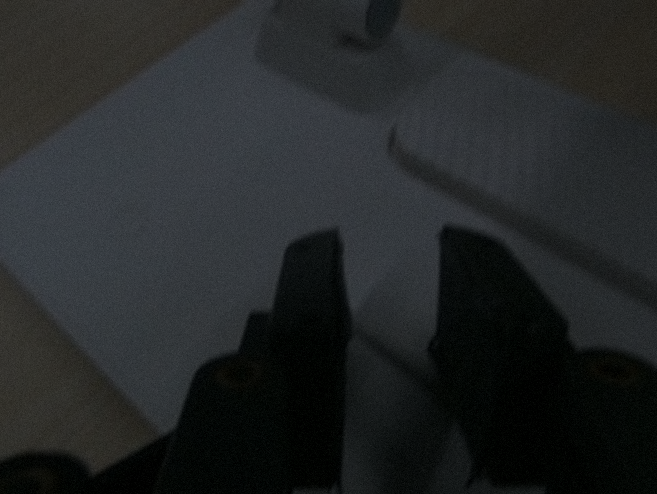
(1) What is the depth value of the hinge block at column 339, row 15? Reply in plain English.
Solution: I'd estimate 13.8cm.
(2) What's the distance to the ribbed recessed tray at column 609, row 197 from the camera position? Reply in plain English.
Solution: The depth is 12.0cm.
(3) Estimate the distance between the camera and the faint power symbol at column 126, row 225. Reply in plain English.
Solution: Roughly 13.9cm.
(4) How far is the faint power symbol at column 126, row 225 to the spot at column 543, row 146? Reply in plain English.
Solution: My estimate is 9.7cm.
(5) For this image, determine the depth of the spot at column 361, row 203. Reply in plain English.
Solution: The depth is 13.4cm.
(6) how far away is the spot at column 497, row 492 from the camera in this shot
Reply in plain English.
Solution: The depth is 9.6cm.
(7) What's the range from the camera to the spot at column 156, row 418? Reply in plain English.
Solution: Roughly 11.0cm.
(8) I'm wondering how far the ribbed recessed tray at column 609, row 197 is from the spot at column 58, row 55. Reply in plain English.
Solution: approx 18.8cm
